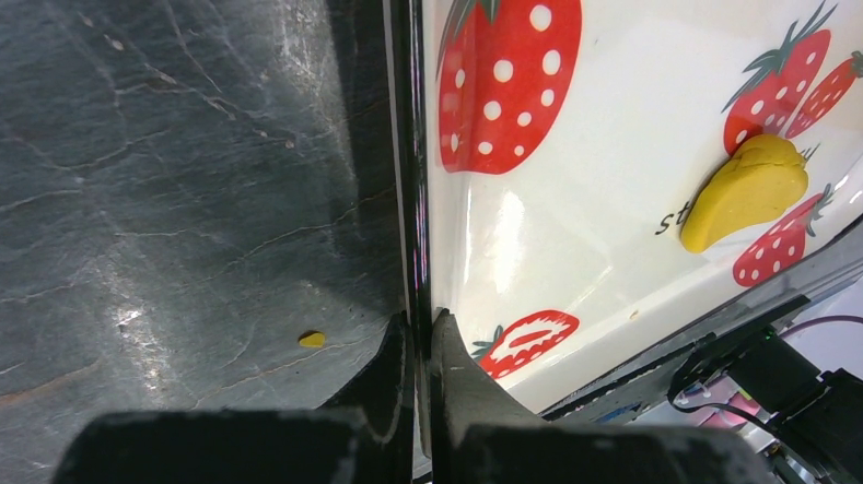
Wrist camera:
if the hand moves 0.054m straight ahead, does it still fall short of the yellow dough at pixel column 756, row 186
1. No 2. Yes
2. Yes
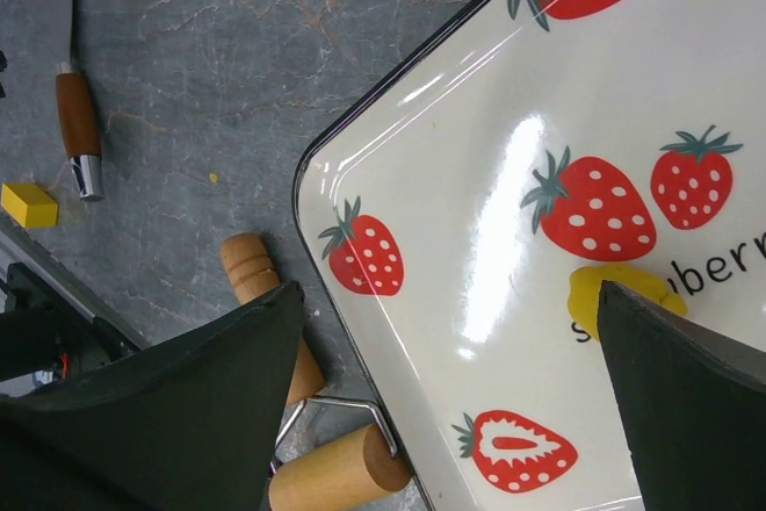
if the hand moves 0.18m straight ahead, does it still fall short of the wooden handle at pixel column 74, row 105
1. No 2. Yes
2. Yes
